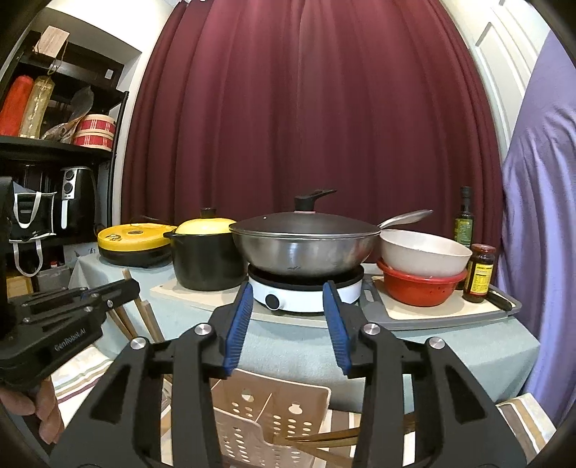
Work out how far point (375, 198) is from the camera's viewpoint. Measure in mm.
783 mm.
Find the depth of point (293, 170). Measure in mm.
835 mm.
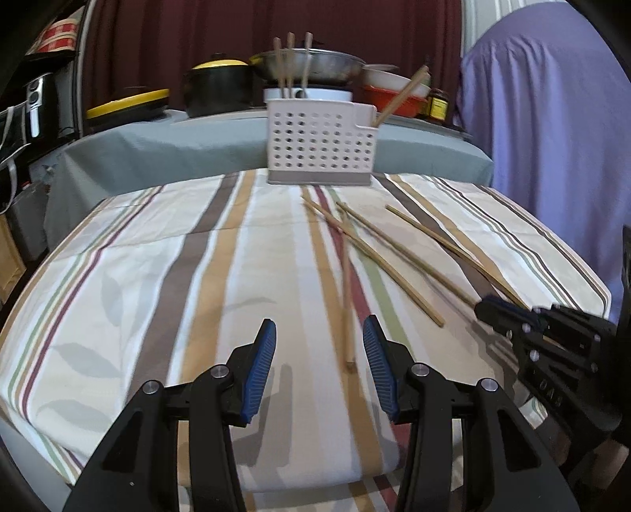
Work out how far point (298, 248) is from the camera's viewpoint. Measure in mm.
242 mm.
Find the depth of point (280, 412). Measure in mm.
115 mm.
